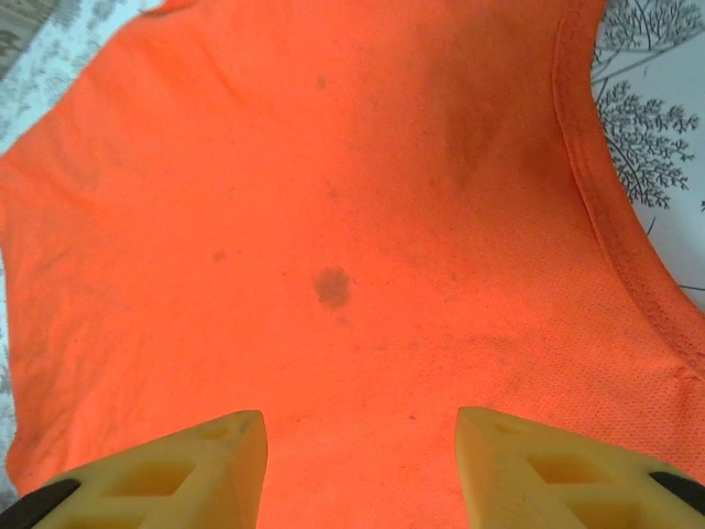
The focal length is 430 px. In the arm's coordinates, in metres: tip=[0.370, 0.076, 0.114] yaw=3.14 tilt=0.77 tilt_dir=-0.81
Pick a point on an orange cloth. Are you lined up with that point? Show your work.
Orange cloth: pixel (344, 217)
Where the gripper would land, going straight down: (495, 365)
Gap right in the picture: about -0.072 m
Gap up in the picture: about 0.070 m
Picture right, in the arm's axes = (cos(yaw), sin(yaw)) = (cos(3.14), sin(3.14)) = (-1.000, 0.002)
Picture up, in the arm's axes = (-sin(yaw), cos(yaw)) = (-0.002, -1.000)
Move = gap right * picture right + gap up * picture up = -0.072 * (-1.000, 0.002) + 0.070 * (-0.002, -1.000) = (0.072, -0.070) m
Goal = tip + move = (0.370, 0.076) + (0.072, -0.070) = (0.442, 0.006) m
Length of the move = sqrt(0.072^2 + (-0.070)^2) = 0.100 m
Lined up (within 0.02 m)? 0.100 >= 0.02, so no
